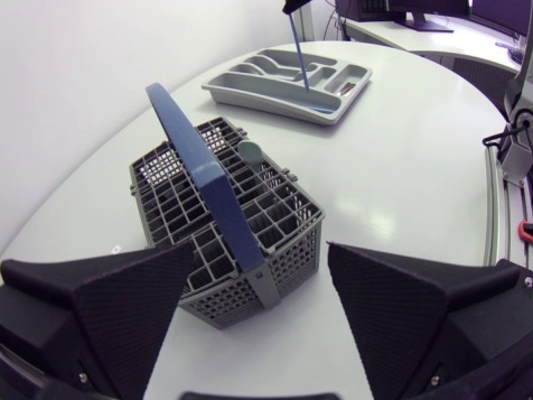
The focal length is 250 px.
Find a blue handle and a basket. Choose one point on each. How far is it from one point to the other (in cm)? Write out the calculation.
Blue handle: pixel (198, 160), depth ≈ 13.7 cm
Basket: pixel (226, 291), depth ≈ 20.2 cm
Gap in the image plane ≈ 10.5 cm
Depth gap = 20.2 − 13.7 = 6.5 cm
Total distance = √(gap in the image plane² + depth gap²) = √(10.5² + 6.5²) = 12.3 cm
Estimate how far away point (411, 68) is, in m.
0.626
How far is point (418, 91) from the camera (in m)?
0.531
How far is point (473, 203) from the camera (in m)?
0.296
